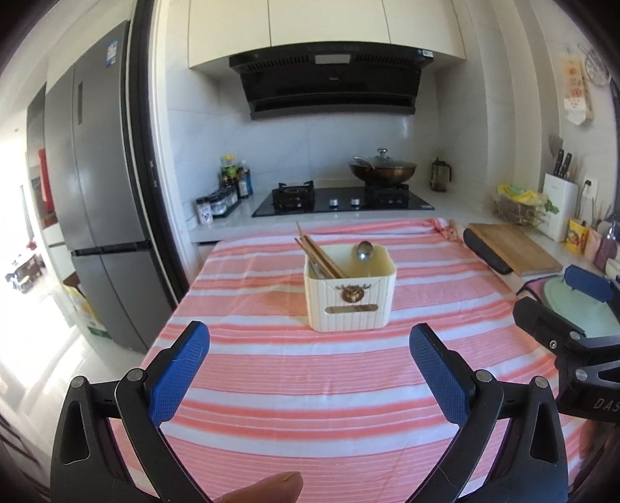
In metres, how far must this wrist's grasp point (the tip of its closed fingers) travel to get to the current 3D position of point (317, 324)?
0.32

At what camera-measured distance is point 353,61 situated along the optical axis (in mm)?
802

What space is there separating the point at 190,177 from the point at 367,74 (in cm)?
93.7

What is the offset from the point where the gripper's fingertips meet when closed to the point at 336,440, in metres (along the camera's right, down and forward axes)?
(0.038, 0.213, 0.119)

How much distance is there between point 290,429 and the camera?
0.27 metres

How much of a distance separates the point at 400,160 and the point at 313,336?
877 millimetres

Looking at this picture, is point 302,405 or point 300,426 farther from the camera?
point 302,405

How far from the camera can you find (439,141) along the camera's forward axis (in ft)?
3.69

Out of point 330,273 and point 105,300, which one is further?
point 105,300

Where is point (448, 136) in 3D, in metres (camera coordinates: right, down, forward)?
(0.762, -0.648, 1.018)

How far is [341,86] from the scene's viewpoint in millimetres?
932

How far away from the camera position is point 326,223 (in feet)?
2.67

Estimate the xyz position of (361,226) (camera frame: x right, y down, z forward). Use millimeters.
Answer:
(180, -99, 789)

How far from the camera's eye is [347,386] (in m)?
0.33

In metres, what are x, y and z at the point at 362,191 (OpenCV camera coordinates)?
(0.279, -0.327, 1.159)

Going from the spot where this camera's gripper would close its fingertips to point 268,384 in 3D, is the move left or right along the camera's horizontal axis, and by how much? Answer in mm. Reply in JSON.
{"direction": "left", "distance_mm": 63}

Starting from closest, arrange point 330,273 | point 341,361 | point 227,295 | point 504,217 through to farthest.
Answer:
point 341,361, point 330,273, point 227,295, point 504,217

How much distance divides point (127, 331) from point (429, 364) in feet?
5.38

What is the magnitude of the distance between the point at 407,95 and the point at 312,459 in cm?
138.0

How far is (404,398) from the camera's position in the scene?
11.51 inches

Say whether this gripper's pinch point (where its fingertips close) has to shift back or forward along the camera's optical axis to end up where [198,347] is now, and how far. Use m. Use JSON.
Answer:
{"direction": "back", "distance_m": 0.037}

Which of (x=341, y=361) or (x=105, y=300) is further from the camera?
(x=105, y=300)

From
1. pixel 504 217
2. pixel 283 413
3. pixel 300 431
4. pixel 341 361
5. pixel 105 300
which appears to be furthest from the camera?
pixel 105 300

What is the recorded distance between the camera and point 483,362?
12.20 inches

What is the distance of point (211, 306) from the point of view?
53.0 centimetres

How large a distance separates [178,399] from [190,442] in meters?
0.30

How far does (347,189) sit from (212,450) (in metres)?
1.23
